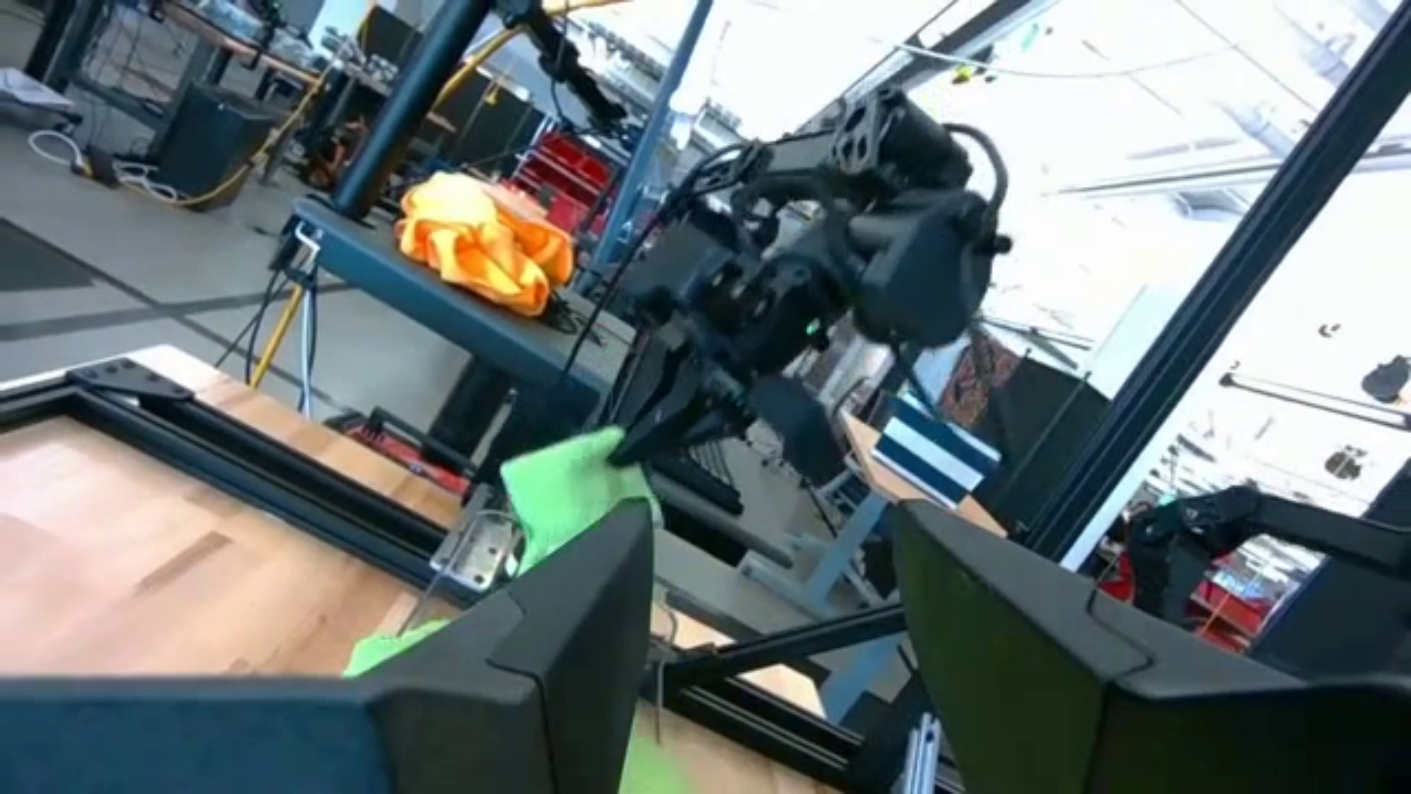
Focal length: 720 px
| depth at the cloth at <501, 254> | 93.5cm |
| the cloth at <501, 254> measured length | 21.9cm |
